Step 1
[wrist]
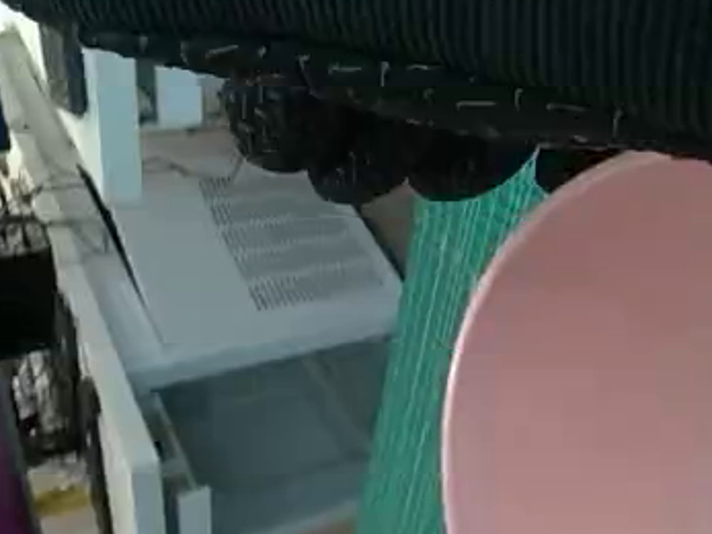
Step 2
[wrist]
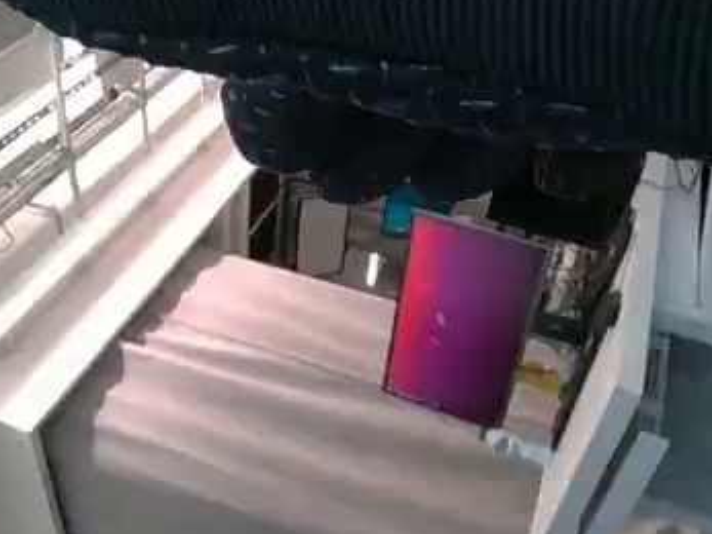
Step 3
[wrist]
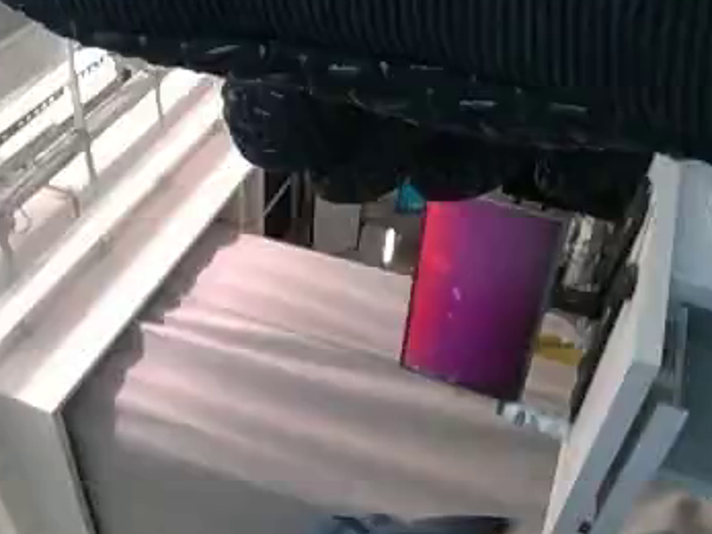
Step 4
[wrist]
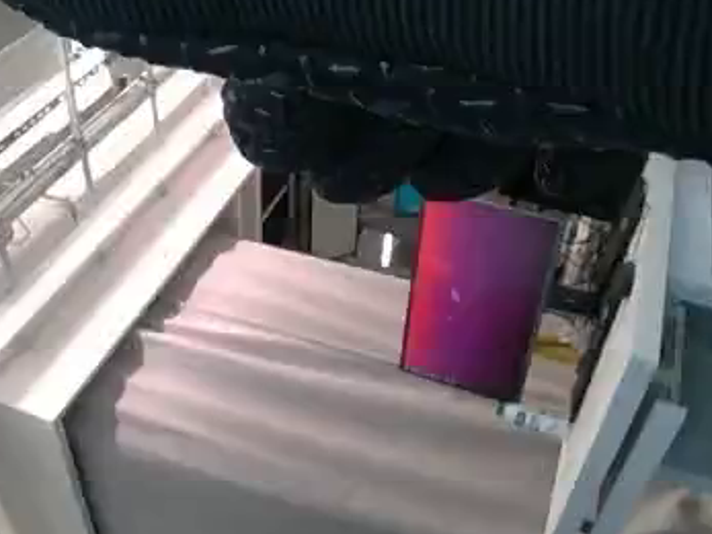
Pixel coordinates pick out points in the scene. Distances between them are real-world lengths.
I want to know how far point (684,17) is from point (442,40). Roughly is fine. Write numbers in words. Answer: Two centimetres.
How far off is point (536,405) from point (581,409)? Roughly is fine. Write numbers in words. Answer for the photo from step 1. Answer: One centimetre.
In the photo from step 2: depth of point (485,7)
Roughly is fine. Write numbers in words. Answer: Seven centimetres.
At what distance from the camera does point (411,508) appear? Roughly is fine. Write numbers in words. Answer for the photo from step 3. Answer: One hundred seventy centimetres.
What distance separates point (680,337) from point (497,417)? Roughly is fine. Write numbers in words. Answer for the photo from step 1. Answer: Four centimetres.
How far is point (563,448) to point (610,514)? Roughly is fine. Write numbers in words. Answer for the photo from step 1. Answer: Two centimetres.
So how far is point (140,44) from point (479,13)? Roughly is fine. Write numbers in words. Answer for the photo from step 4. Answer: Four centimetres.
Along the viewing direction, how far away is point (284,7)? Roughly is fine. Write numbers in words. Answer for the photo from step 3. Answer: Seven centimetres.
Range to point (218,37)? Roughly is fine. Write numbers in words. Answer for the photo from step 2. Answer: Eight centimetres.
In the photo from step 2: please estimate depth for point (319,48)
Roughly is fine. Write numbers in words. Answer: Eight centimetres.
